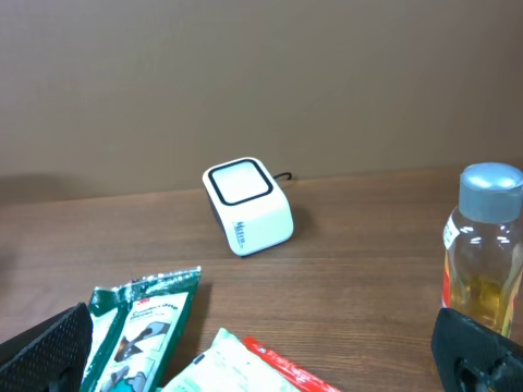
Input: If the picture loses rows of pixels from its bottom, does the long green packet at (141,309) outlast the white barcode scanner?
Output: No.
Input: If the two objects were actually the same size, which would look smaller in the image, the yellow bottle at (485,234) or the white barcode scanner?
Output: The white barcode scanner.
Input: If the robot must leave behind whichever item appears nearer the bottom of the photo, which of the long green packet at (141,309) or the white barcode scanner does it take?
Output: The white barcode scanner.
Input: Seen from the camera, is the motion left or right when the hand shifts sideways from where the white barcode scanner is to where the long green packet at (141,309) is?
Output: Left.
Input: For an arm entering from the right edge of the camera's view, which of the yellow bottle at (485,234) or the long green packet at (141,309) is first in line?
Output: The yellow bottle.
Input: Does the left side of the frame lie nearer to the yellow bottle at (485,234) than the right side does?
Output: No.
